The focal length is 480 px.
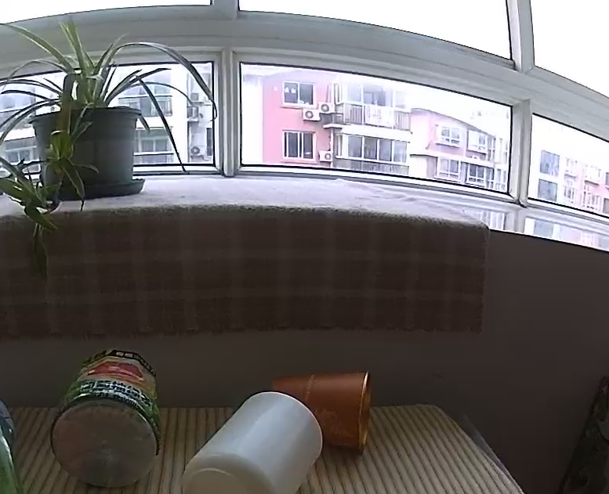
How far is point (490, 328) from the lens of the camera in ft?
1.916

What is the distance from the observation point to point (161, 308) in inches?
18.87

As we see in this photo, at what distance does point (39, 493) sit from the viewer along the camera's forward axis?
29.6 centimetres

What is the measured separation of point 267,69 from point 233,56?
0.100m

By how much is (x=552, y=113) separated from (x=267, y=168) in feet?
3.260

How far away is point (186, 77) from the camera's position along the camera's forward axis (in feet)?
3.904

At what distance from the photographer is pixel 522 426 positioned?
64.3 cm

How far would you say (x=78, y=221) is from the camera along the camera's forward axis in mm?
445

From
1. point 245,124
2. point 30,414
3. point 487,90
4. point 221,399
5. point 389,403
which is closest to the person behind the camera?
point 30,414

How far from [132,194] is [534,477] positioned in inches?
29.73

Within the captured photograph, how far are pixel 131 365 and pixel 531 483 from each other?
2.237ft

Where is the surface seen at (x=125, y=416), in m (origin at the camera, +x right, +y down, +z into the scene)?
(-0.127, 0.120, 0.312)

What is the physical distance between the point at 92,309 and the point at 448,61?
125.3cm

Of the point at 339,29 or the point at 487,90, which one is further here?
the point at 487,90

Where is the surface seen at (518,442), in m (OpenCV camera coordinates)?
(0.343, 0.267, 0.648)

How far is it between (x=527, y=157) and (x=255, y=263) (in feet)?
4.224

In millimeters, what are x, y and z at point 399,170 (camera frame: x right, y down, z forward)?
(283, -233, 1401)

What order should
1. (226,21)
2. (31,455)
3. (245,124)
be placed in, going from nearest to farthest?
(31,455) → (226,21) → (245,124)

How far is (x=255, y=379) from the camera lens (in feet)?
1.704

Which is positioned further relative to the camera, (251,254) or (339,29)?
(339,29)

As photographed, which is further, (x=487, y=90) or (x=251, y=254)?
(x=487, y=90)

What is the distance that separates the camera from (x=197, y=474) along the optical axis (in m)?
0.278

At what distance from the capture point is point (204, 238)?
479 millimetres
